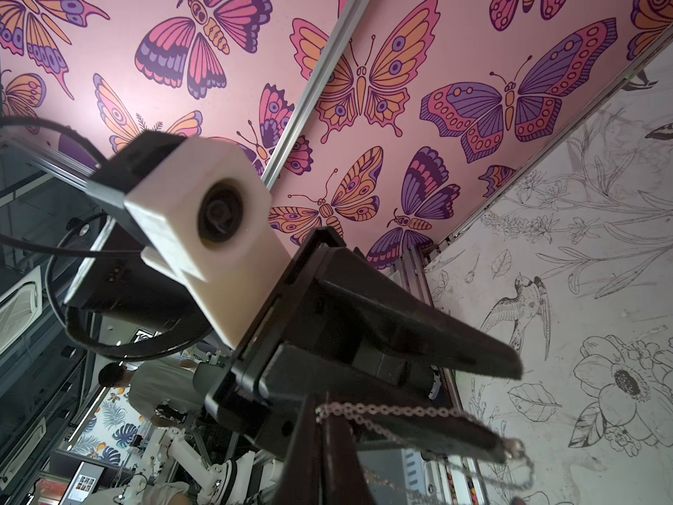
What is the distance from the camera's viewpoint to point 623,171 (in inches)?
15.08

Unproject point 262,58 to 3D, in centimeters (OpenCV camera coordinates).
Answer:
(-13.5, -32.7, 50.0)

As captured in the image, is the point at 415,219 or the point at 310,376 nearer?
the point at 310,376

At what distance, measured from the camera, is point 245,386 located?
105 mm

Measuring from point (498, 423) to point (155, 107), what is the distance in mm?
773

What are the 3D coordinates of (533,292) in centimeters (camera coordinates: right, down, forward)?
(27.4, 5.2, 41.5)

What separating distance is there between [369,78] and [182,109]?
0.376 metres

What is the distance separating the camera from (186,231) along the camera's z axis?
0.240 ft

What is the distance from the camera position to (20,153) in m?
0.594

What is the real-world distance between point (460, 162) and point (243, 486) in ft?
3.366

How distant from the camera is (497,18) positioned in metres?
0.458

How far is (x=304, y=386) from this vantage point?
0.098 metres

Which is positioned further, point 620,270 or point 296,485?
point 620,270

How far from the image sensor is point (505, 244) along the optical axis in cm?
49.0

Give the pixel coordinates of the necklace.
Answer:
(382, 409)

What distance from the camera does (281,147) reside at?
0.561 m

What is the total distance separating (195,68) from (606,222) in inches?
26.84

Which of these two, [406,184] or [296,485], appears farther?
[406,184]
